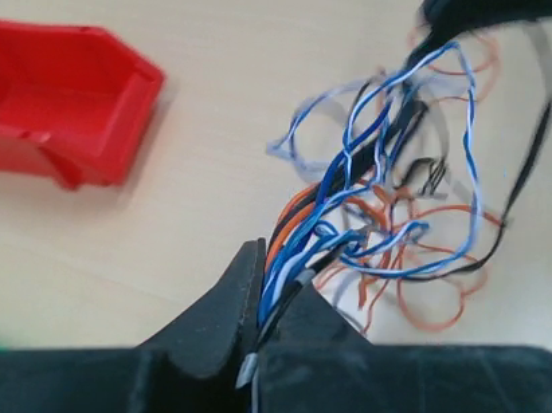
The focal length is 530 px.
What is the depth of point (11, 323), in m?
0.391
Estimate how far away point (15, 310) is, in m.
0.396
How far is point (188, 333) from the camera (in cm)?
8.3
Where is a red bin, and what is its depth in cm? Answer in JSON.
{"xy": [18, 97], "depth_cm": 50.9}
